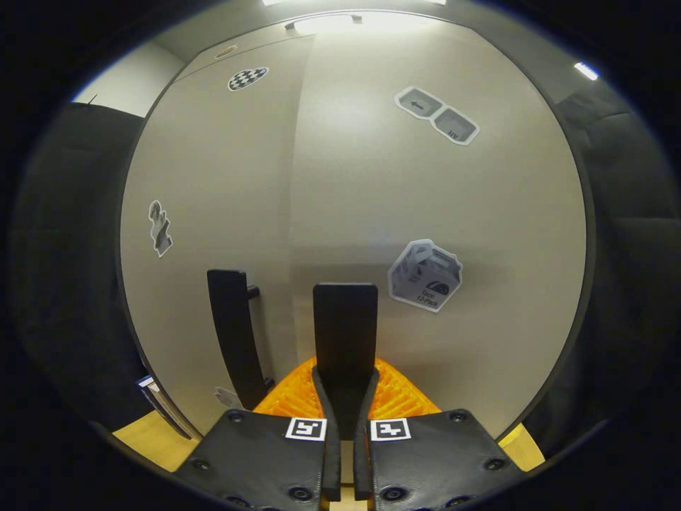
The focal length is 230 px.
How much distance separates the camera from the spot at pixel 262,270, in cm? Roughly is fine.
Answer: It's roughly 14 centimetres from the lens.
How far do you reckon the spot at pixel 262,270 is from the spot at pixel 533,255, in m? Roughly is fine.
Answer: Just about 0.18 metres.
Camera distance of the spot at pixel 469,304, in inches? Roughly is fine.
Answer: I'd estimate 5 inches.
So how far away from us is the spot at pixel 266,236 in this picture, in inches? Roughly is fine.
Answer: Close to 5 inches.
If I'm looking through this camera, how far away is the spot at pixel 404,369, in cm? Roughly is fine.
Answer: About 13 centimetres from the camera.
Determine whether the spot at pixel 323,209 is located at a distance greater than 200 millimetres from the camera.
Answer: No.
